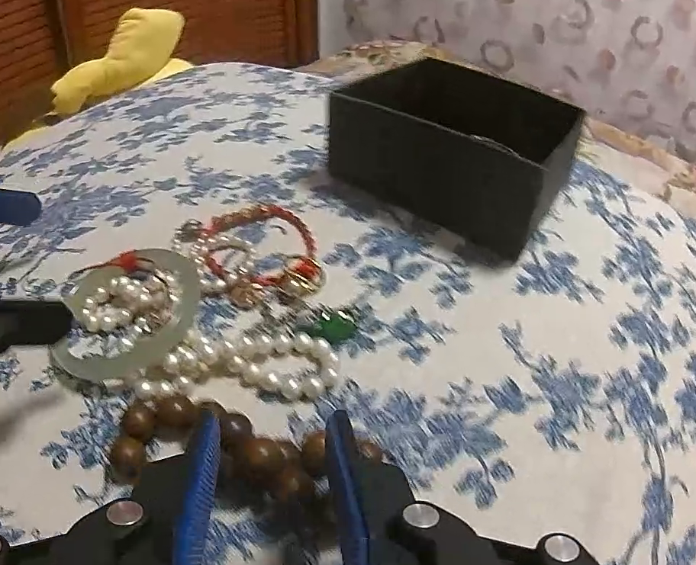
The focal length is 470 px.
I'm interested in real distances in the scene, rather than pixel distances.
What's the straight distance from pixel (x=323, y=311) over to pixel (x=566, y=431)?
Pixel (x=323, y=311) and pixel (x=566, y=431) are 11.3 cm apart.

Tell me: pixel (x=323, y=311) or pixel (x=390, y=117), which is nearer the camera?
Weighing pixel (x=323, y=311) against pixel (x=390, y=117) for camera distance, the nearer is pixel (x=323, y=311).

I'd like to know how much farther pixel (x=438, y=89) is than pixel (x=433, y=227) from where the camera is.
The difference in camera distance, pixel (x=438, y=89) minus pixel (x=433, y=227), is 7.4 cm.

